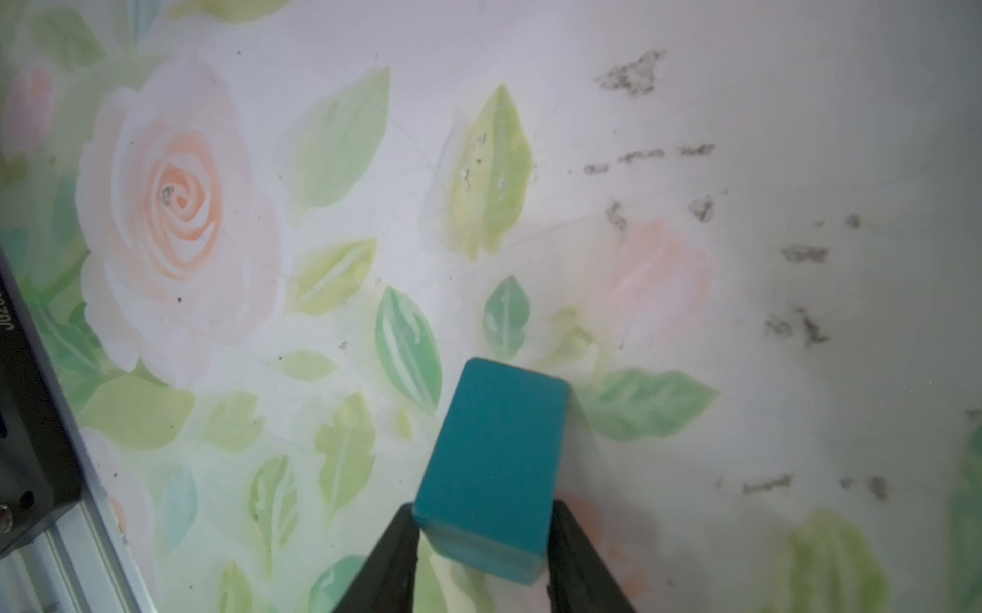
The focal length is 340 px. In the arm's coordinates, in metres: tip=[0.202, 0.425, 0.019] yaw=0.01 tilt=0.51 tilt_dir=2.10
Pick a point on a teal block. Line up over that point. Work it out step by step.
Teal block: pixel (498, 450)
Spot straight below the gripper: (484, 516)
Gap right in the picture ≈ 0.006 m
Gap up in the picture ≈ 0.021 m
Picture right, in the arm's axes = (cos(yaw), sin(yaw)) = (cos(0.01), sin(0.01)) = (1.000, 0.010)
Picture up, in the arm's axes = (-sin(yaw), cos(yaw)) = (-0.010, 1.000)
Move = gap right × picture right + gap up × picture up = 0.006 × (1.000, 0.010) + 0.021 × (-0.010, 1.000) = (0.006, 0.021) m
Goal = tip + move = (0.202, 0.425) + (0.006, 0.021) = (0.208, 0.446) m
Length of the move = √(0.006² + 0.021²) = 0.022 m
Lined up to begin with (within 0.02 m)? 0.022 ≥ 0.02, so no
